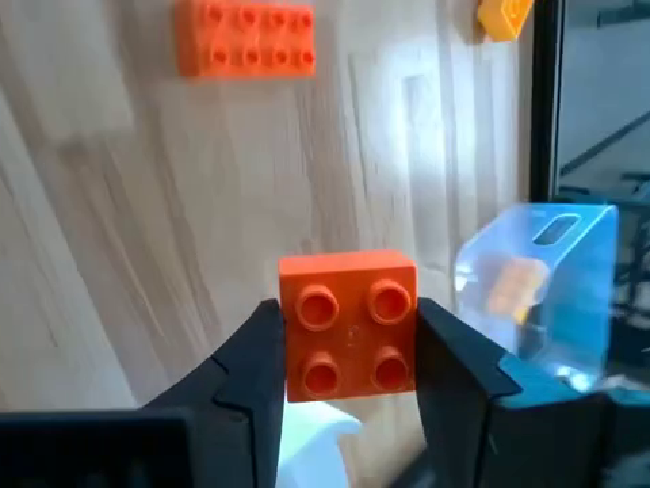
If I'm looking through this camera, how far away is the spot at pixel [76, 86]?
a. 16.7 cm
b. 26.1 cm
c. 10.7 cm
a.
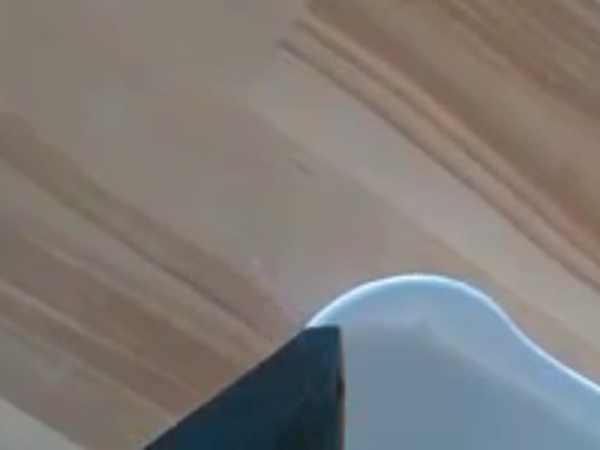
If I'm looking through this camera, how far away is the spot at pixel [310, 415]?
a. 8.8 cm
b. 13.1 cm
a.
